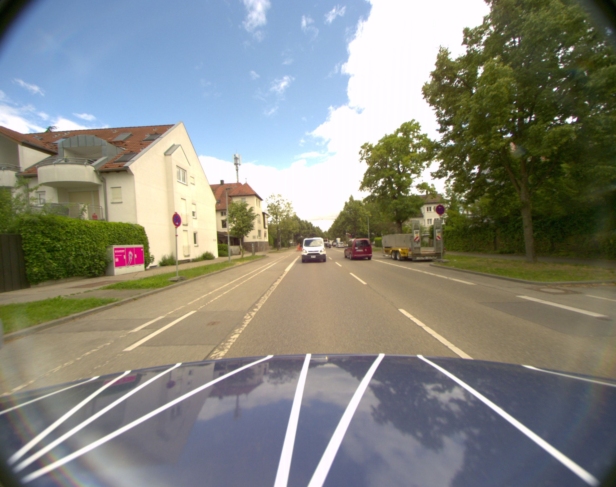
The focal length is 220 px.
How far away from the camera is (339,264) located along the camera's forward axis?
15.8 m

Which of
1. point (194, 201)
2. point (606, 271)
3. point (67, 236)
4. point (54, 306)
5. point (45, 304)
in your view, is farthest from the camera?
point (194, 201)

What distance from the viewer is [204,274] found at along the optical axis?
1194 cm

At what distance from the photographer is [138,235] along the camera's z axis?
13440 mm

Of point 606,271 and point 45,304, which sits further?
point 606,271

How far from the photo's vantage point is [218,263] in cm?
1803

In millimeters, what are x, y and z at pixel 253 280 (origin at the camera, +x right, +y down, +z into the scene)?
(-2671, 1645, 10315)

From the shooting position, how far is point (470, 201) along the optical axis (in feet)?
38.1

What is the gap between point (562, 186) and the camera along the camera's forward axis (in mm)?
10093

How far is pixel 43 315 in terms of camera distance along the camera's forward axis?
17.0ft

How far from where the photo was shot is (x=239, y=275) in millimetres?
11985

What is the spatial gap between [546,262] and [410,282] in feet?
27.9

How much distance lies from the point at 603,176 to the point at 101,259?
832 inches

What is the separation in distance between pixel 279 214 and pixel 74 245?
3179 centimetres

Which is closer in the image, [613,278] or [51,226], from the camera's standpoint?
[613,278]

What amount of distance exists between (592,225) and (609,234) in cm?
68

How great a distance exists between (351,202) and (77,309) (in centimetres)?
4751

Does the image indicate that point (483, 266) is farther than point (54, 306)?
Yes

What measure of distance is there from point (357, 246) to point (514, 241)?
10.1m

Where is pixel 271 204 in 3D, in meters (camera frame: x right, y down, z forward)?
(-7.36, -7.99, 41.97)

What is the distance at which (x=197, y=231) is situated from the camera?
2116 cm

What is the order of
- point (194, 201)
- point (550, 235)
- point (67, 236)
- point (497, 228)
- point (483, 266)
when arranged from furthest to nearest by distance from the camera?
point (194, 201)
point (497, 228)
point (550, 235)
point (483, 266)
point (67, 236)

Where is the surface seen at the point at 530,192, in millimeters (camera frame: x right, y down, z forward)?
(11437, -2790, 11207)
